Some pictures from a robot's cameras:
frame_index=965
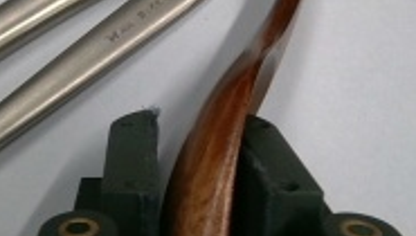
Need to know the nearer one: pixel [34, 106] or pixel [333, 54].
pixel [34, 106]
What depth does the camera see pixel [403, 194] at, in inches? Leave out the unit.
4.9
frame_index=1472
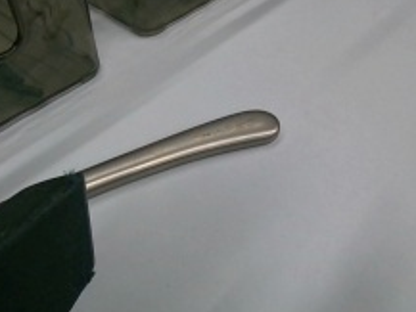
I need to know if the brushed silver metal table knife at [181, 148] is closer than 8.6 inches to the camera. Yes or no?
yes
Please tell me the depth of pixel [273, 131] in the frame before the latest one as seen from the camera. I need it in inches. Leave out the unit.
3.7
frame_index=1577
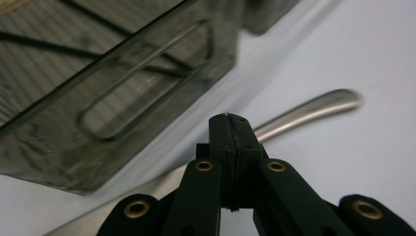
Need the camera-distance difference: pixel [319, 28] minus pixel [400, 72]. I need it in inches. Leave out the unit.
1.1
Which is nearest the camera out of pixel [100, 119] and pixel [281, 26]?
pixel [100, 119]
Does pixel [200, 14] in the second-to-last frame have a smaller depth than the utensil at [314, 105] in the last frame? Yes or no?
no
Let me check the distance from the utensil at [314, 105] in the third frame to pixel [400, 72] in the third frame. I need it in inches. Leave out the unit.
3.1
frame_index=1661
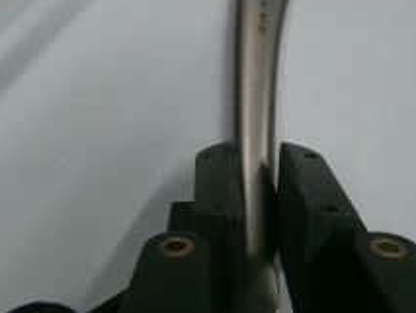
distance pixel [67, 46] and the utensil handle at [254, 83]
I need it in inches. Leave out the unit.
2.4
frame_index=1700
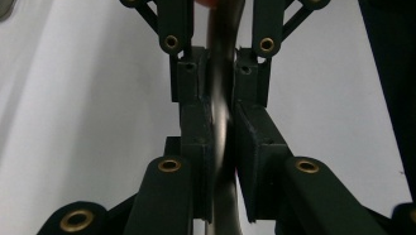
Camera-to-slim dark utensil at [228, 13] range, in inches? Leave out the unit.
4.7
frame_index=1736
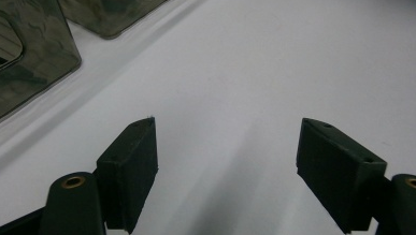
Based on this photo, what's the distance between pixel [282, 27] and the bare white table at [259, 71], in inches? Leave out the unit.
3.1
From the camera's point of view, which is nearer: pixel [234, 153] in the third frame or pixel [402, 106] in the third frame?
pixel [234, 153] in the third frame
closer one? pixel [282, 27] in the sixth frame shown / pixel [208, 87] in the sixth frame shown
pixel [208, 87] in the sixth frame shown
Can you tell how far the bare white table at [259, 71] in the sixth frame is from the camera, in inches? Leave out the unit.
8.1
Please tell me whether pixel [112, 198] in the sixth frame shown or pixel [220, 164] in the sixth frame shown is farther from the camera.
pixel [220, 164] in the sixth frame shown
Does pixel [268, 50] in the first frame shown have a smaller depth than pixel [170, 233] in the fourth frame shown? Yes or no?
no
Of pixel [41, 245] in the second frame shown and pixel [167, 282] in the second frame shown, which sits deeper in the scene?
pixel [167, 282] in the second frame shown
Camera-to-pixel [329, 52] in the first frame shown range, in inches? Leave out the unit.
5.5
